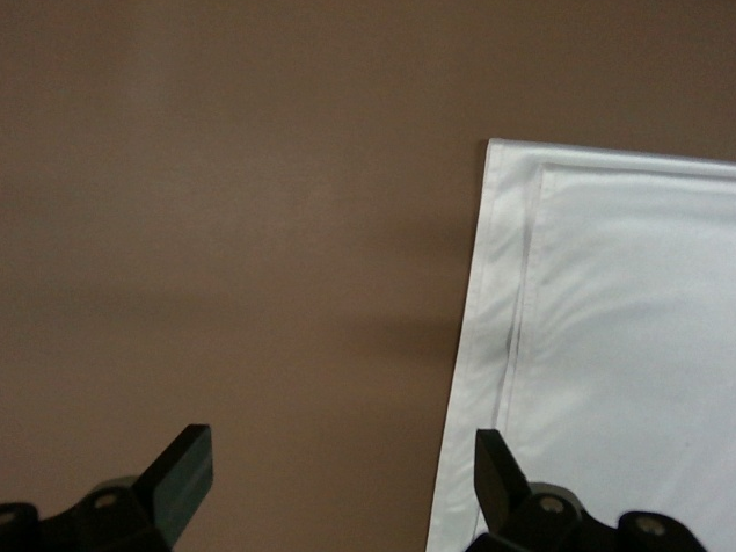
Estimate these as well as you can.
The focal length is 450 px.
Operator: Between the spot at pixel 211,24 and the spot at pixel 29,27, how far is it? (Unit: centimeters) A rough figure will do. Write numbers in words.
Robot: Fifteen centimetres.
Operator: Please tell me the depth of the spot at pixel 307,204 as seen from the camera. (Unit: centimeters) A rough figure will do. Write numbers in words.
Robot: Thirty-seven centimetres.
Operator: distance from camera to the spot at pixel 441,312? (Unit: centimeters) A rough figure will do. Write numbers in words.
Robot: Thirty-eight centimetres.
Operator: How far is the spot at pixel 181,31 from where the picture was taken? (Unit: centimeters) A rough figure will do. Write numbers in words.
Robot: Thirty-six centimetres.
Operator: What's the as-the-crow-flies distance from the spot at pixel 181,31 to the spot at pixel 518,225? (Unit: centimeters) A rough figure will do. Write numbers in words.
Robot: Thirty-one centimetres.
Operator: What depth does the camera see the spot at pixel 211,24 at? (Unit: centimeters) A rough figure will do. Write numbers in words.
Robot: Thirty-six centimetres.
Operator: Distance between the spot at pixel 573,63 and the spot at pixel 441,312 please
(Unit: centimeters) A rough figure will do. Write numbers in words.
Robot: Twenty-three centimetres.
